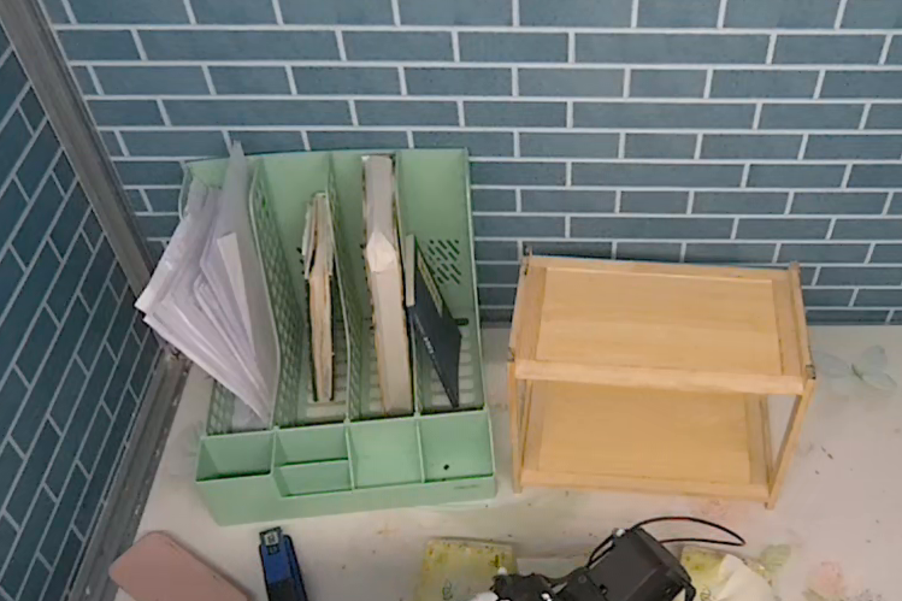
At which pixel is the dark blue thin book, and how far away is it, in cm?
(438, 336), 104.4 cm
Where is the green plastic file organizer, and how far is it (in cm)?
(382, 375), 106.0 cm
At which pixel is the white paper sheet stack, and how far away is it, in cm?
(214, 290), 90.3 cm
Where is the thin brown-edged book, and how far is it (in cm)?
(320, 231), 103.1 cm
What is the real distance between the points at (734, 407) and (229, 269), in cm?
62.2
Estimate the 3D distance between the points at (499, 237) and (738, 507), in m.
0.463
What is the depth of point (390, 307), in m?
0.986
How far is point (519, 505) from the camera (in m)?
1.060
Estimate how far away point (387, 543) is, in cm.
102.2
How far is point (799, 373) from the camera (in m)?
0.903
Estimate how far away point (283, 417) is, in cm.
106.7
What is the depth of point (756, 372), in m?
0.907
